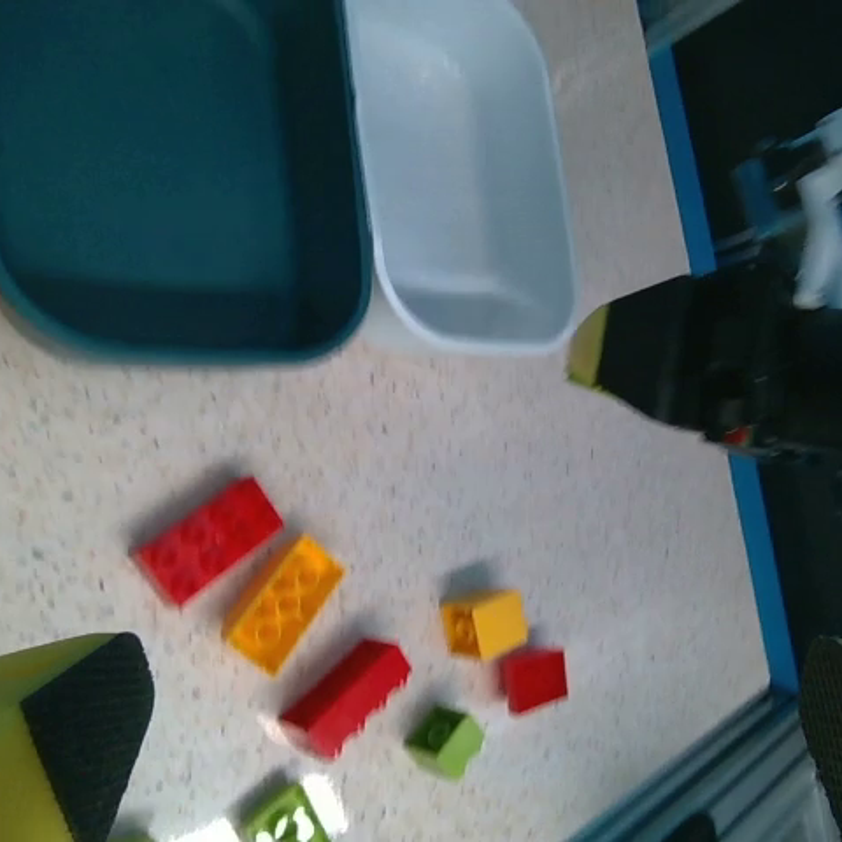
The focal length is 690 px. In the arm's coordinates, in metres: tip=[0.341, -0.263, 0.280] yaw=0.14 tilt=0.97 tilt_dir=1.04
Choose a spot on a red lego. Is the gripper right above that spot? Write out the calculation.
Red lego: pixel (237, 521)
Going straight down, the gripper lands at: (59, 608)
Offset right in the picture ≈ 0.067 m
Offset up in the picture ≈ 0.039 m
Picture right, in the arm's axes = (cos(yaw), sin(yaw)) = (cos(0.14), sin(0.14)) = (0.990, 0.140)
Picture up, in the arm's axes = (-sin(yaw), cos(yaw)) = (-0.140, 0.990)
Move = offset right × picture right + offset up × picture up = 0.067 × (0.990, 0.140) + 0.039 × (-0.140, 0.990) = (0.061, 0.048) m
New position = tip + move = (0.341, -0.263) + (0.061, 0.048) = (0.402, -0.215) m
Length of the move = √(0.061² + 0.048²) = 0.078 m
Lined up (within 0.02 m)? 0.078 ≥ 0.02, so no
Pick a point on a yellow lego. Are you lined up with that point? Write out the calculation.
Yellow lego: pixel (276, 609)
Going straight down, the gripper lands at: (59, 608)
Offset right in the picture ≈ 0.090 m
Offset up in the picture ≈ -0.002 m
Picture right, in the arm's axes = (cos(yaw), sin(yaw)) = (cos(0.14), sin(0.14)) = (0.990, 0.140)
Picture up, in the arm's axes = (-sin(yaw), cos(yaw)) = (-0.140, 0.990)
Move = offset right × picture right + offset up × picture up = 0.090 × (0.990, 0.140) + (-0.002) × (-0.140, 0.990) = (0.089, 0.011) m
New position = tip + move = (0.341, -0.263) + (0.089, 0.011) = (0.430, -0.252) m
Length of the move = √(0.089² + 0.011²) = 0.090 m
Lined up (within 0.02 m)? 0.090 ≥ 0.02, so no
